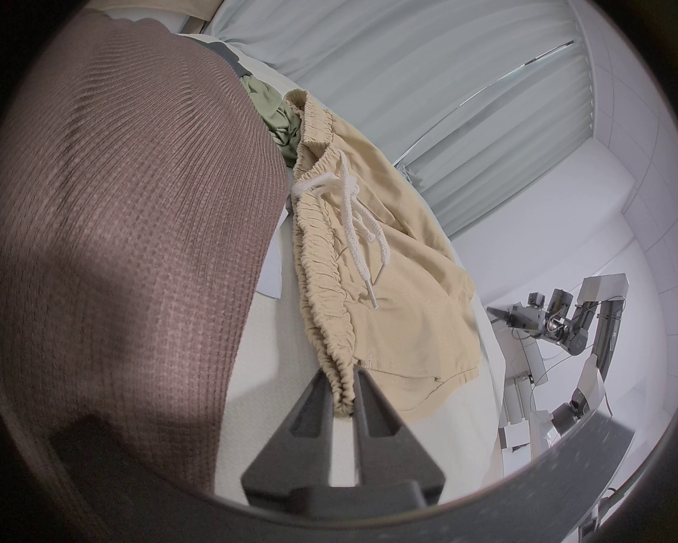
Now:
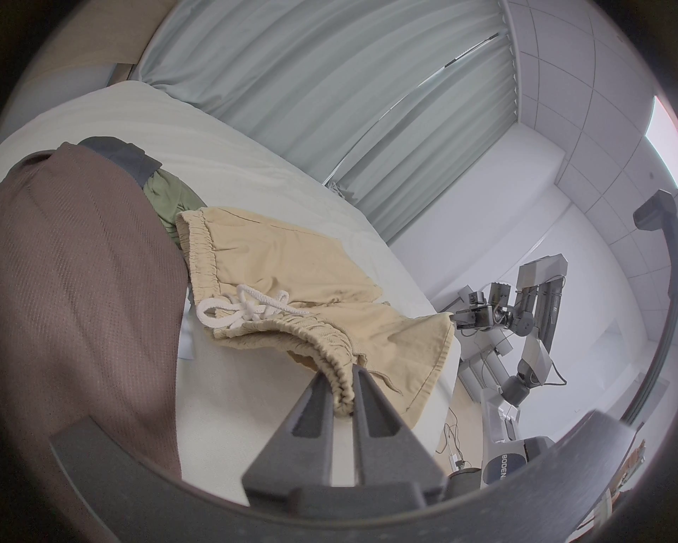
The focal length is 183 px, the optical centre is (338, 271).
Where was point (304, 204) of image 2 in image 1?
hidden
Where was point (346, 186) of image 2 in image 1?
[416, 171]
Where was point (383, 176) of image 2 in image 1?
[456, 167]
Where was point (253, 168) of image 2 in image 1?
hidden
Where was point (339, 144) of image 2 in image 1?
[415, 125]
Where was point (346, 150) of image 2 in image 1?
[422, 133]
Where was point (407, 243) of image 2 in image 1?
[467, 244]
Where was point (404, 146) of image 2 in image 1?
[481, 138]
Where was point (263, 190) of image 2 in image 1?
hidden
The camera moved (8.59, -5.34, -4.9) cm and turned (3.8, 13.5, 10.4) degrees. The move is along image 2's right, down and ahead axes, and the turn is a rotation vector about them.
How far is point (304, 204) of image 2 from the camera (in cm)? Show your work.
In image 1: hidden, so can't triangulate
Depth by eye ~ 64.7 cm
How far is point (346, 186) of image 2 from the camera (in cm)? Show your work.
In image 1: (416, 171)
Lens distortion: too large to triangulate
Depth by eye ~ 144.6 cm
